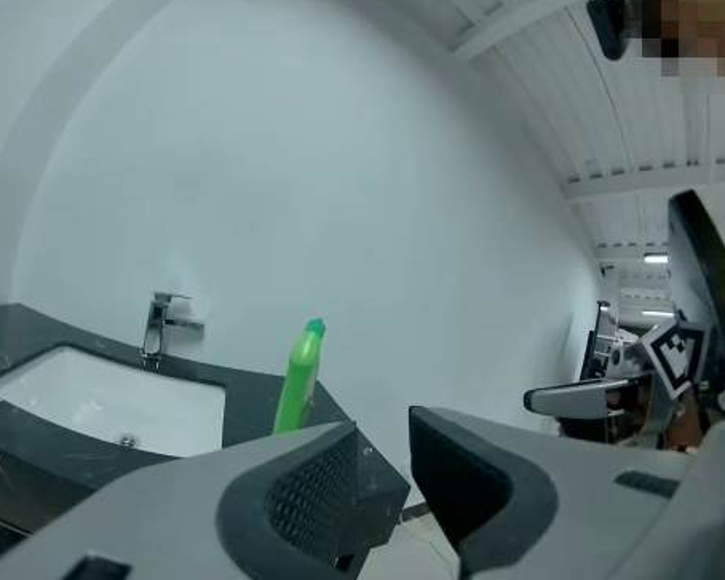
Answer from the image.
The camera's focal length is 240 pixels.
<question>Between the point at (530, 454) and the point at (524, 377), how much farther out is the latter, in cm? Leave out the unit.</question>
<answer>147.2</answer>
<question>From where this photo was taken, how far away is the point at (345, 288), in cm? Leave out the unit.</question>
<answer>81.2</answer>
<question>Now determine: the point at (524, 302) or the point at (283, 104), which is farther from the camera?</question>
<answer>point at (524, 302)</answer>
<question>Give the 3D distance separating the point at (318, 91) and the point at (280, 297). (Unit: cm) Leave out the unit.</question>
<answer>72.6</answer>
<question>Give me the range from the camera to the point at (280, 297). (Unit: cm) Leave out the unit.</question>
<answer>71.2</answer>
